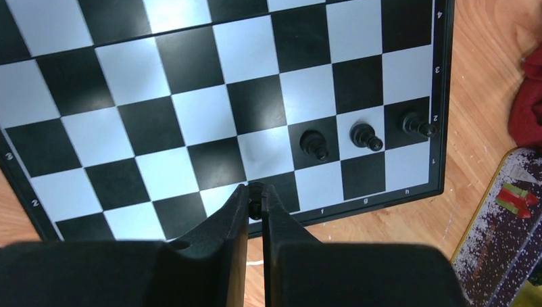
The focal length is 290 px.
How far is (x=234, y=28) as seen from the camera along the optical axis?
156 millimetres

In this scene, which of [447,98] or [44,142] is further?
[447,98]

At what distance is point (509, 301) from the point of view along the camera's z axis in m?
0.212

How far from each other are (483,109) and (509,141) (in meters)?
0.040

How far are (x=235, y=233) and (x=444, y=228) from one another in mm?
236

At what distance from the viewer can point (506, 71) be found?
0.675 feet

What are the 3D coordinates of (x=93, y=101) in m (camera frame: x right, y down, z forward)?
(-0.099, -0.029, 0.160)

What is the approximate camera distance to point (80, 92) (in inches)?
6.20

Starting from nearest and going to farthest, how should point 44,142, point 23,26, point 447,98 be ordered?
point 23,26
point 44,142
point 447,98

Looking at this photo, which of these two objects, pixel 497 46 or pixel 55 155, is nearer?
pixel 55 155

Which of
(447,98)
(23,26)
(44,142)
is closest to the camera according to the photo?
(23,26)

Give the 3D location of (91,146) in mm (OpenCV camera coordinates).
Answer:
(-106, -4, 169)

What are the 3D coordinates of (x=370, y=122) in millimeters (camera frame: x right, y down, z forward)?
(64, -20, 187)

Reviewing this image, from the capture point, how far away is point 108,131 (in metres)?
0.167

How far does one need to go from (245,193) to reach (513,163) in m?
0.222

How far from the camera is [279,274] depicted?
3.2cm

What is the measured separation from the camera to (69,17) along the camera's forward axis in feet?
0.474

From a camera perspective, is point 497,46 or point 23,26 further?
point 497,46

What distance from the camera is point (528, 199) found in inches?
8.27

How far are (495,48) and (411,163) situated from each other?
0.097 m

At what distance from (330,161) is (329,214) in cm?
4.2

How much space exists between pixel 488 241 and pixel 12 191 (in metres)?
0.352

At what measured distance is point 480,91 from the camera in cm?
20.9
